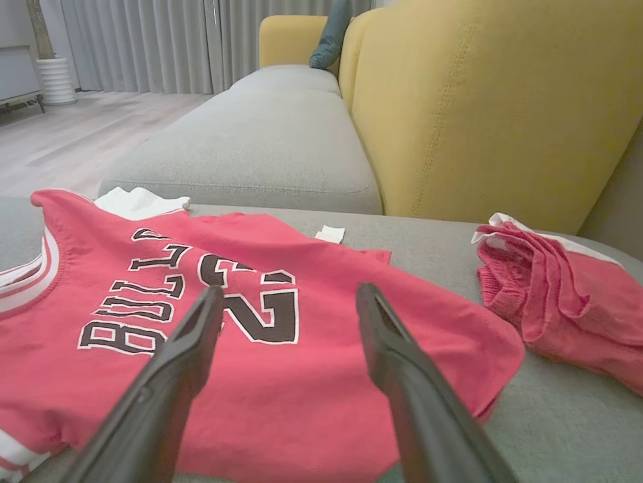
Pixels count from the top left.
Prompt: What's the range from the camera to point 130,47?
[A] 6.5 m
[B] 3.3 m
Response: [B] 3.3 m

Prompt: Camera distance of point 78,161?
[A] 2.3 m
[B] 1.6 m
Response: [B] 1.6 m

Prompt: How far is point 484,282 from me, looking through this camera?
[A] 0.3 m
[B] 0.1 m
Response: [A] 0.3 m

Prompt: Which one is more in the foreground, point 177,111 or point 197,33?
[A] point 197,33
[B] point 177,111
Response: [B] point 177,111

